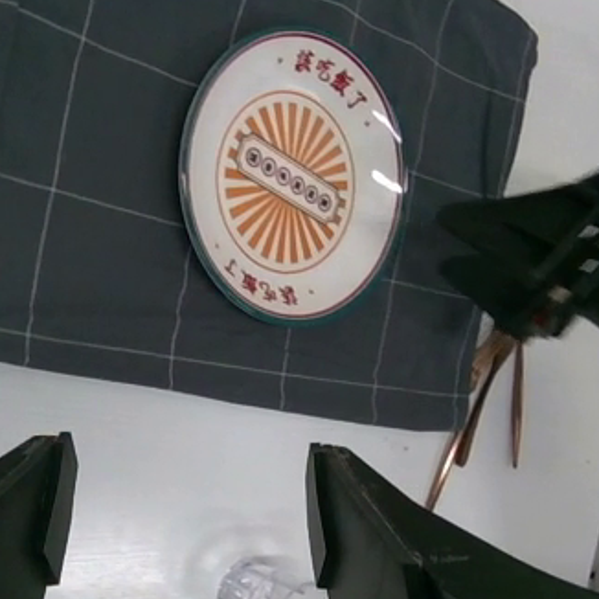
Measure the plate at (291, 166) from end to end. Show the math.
True span: about 19.4 cm
Edges: (293, 32), (293, 322)
Span in pixels = 322 - 32 = 290 px
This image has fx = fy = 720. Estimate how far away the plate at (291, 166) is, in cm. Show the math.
Distance from the camera = focal length * true span / span in pixels = 720 * 19.4 / 290 = 48.2 cm
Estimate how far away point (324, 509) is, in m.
0.14
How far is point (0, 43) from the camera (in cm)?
38.7
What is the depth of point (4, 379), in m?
0.42
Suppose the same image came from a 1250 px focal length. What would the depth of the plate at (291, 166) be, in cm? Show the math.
Distance from the camera = focal length * true span / span in pixels = 1250 * 19.4 / 290 = 83.6 cm
